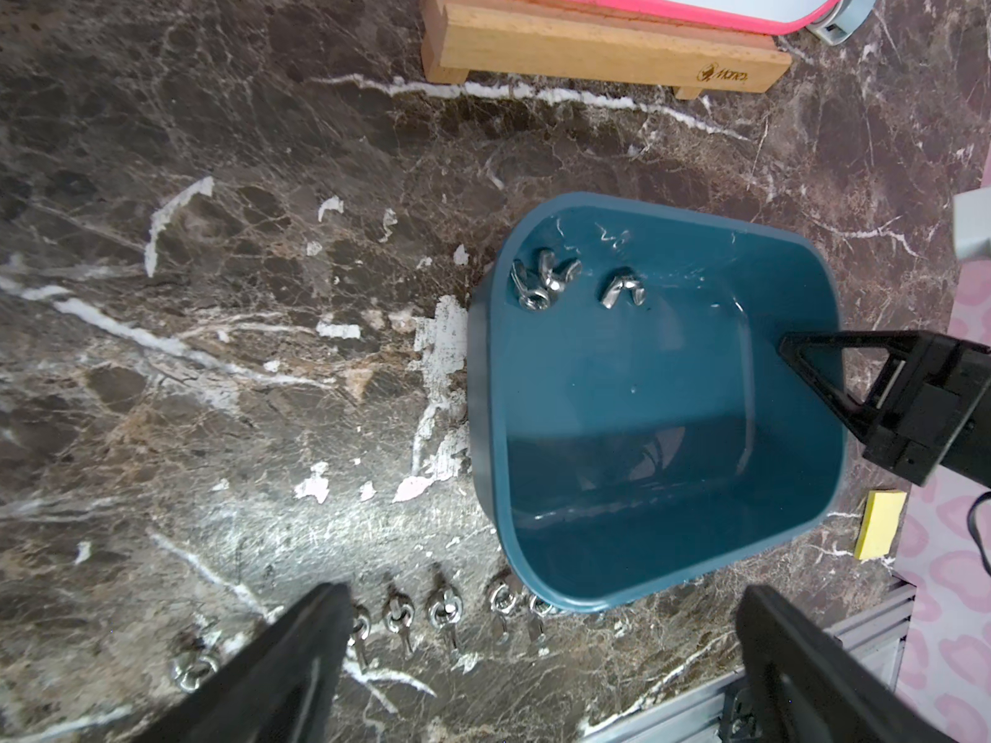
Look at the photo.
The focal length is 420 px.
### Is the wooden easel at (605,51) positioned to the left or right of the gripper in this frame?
Right.

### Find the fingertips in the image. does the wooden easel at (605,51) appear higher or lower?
Higher.

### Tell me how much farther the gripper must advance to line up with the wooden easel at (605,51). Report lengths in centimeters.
14.9 centimeters.

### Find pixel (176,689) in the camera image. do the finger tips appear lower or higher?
Higher.

